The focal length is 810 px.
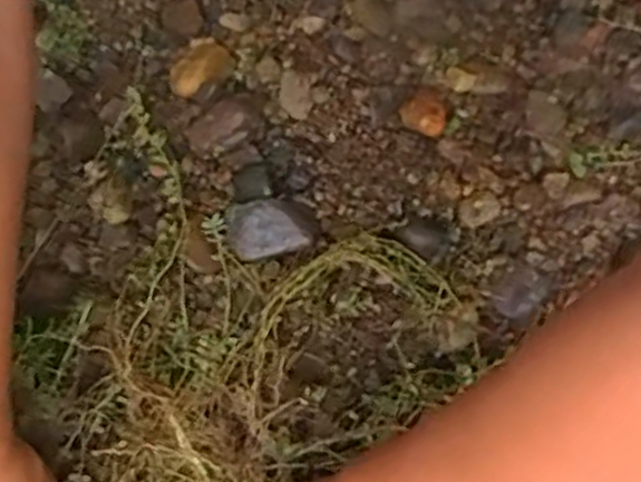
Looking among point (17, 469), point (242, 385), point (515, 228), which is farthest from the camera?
point (515, 228)

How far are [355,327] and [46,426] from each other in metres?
0.184

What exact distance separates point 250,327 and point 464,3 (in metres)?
0.256

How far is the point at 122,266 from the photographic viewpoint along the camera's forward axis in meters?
0.483

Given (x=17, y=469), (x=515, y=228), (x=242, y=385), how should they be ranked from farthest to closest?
(x=515, y=228), (x=242, y=385), (x=17, y=469)

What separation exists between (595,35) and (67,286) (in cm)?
37.2

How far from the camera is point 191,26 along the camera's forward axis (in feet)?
1.739

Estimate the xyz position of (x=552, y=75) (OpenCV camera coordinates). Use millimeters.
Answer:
(150, -108, 523)

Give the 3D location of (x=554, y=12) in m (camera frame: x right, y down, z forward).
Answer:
(0.153, -0.150, 0.529)

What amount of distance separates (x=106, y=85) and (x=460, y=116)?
0.757 feet

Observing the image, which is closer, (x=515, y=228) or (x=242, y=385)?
(x=242, y=385)

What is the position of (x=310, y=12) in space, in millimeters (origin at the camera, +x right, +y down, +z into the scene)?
(-7, -150, 524)

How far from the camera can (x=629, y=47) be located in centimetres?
52.4

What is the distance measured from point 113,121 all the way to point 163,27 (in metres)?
0.072

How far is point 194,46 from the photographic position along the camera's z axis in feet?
1.726

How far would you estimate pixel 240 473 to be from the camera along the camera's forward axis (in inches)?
16.38

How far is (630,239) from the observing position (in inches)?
19.68

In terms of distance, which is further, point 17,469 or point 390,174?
point 390,174

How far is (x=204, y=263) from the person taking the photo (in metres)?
0.481

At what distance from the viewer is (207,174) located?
50.6 cm

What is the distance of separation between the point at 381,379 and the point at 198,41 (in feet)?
0.811

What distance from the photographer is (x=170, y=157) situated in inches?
19.70
